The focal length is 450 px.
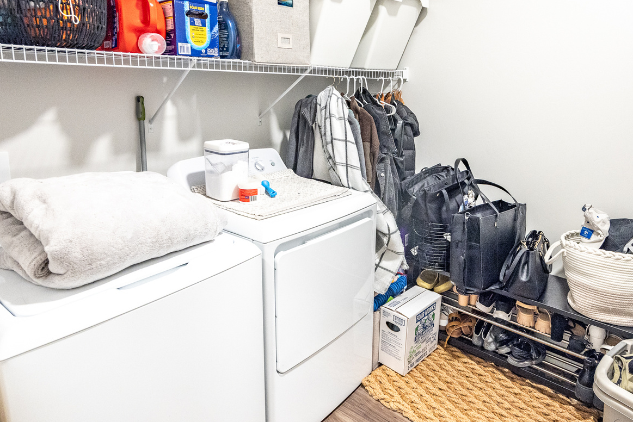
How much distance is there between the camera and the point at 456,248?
1998mm

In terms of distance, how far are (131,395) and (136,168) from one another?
1001mm

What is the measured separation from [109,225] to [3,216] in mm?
289

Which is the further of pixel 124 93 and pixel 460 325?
pixel 460 325

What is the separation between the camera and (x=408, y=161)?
2326 mm

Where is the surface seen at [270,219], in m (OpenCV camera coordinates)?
(-0.15, 0.02, 1.53)

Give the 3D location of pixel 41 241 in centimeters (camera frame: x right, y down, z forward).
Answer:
(-62, 6, 107)

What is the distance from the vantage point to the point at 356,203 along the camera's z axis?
1.80 m

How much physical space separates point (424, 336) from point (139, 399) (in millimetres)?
1424

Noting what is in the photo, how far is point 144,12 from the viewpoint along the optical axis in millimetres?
1464

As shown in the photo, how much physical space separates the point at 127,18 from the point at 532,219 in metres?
2.01

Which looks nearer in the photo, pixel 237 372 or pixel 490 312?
pixel 237 372

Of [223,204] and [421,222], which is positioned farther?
[421,222]

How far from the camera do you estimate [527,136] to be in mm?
2143

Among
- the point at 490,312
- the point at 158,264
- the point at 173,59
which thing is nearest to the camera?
the point at 158,264

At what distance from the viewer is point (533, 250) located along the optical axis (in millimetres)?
1955

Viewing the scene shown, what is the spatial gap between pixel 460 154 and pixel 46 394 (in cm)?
208

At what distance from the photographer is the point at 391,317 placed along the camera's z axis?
2111 mm

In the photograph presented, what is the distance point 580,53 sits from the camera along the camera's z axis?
1.90 m

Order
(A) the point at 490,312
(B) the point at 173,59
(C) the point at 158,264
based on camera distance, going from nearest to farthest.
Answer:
(C) the point at 158,264 < (B) the point at 173,59 < (A) the point at 490,312

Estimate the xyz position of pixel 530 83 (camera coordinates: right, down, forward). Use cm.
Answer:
(105, -63, 207)

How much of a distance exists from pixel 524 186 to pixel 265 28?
1481mm

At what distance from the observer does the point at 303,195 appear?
5.83 feet
